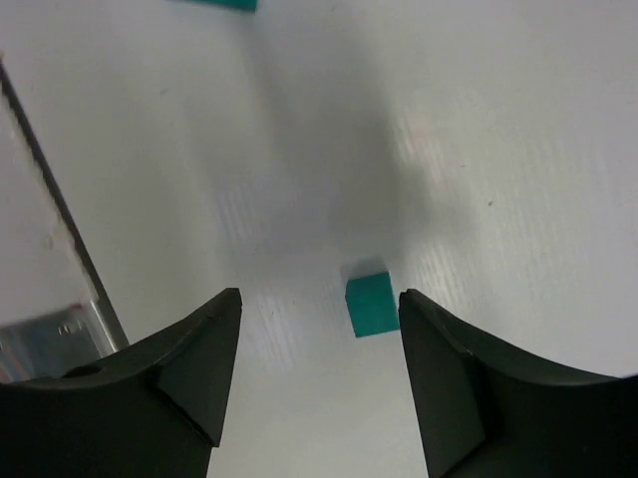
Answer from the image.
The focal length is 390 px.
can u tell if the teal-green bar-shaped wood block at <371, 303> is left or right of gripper Right
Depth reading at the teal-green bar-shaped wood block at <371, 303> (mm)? 216 mm
